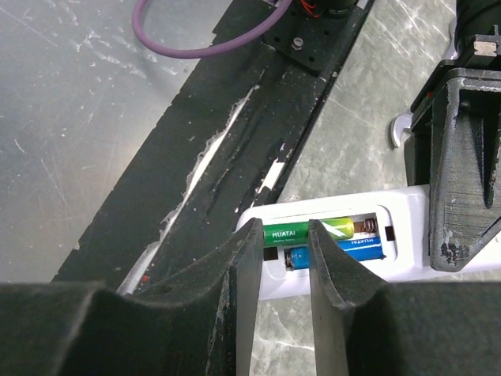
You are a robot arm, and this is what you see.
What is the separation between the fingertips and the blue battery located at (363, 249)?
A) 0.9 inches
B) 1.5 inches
B) 1.5 inches
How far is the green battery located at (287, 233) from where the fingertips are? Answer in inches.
0.3 inches
